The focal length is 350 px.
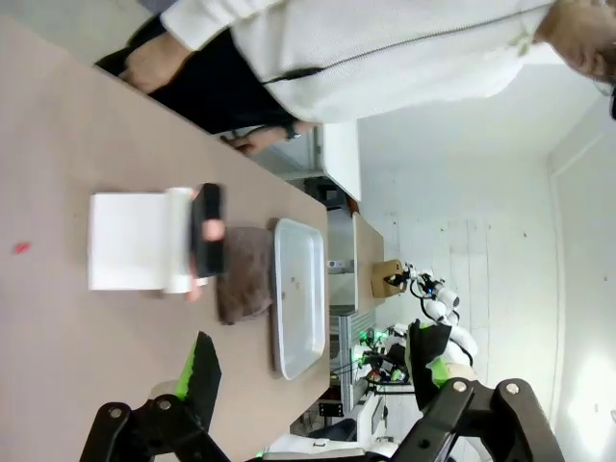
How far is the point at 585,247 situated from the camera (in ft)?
8.535

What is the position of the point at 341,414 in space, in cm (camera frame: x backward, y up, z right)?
(-204.7, -105.5, 17.1)

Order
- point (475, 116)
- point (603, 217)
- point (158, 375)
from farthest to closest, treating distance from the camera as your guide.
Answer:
point (475, 116), point (603, 217), point (158, 375)

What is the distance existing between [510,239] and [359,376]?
2558 mm

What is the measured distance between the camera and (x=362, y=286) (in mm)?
2252

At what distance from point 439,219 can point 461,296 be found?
0.925 m

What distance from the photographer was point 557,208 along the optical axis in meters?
3.250

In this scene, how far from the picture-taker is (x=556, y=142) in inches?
116.38

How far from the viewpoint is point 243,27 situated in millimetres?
480

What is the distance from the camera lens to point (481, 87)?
555mm

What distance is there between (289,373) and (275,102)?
58.2 centimetres

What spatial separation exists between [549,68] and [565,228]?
1840 mm

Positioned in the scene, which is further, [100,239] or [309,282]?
[309,282]

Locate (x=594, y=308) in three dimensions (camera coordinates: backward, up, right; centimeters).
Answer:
(-241.2, -54.3, 254.6)

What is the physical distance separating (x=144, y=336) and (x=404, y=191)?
393.1 centimetres

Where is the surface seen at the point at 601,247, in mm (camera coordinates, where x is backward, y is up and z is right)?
(-2290, 8, 2478)

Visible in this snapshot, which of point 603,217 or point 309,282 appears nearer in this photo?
point 309,282

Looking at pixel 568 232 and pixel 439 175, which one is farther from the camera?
pixel 439 175

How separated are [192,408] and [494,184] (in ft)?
13.800

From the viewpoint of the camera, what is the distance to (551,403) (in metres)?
3.141

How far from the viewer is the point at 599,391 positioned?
2111 mm

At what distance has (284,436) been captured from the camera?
37.87 inches

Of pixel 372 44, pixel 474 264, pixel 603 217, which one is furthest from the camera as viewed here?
pixel 474 264
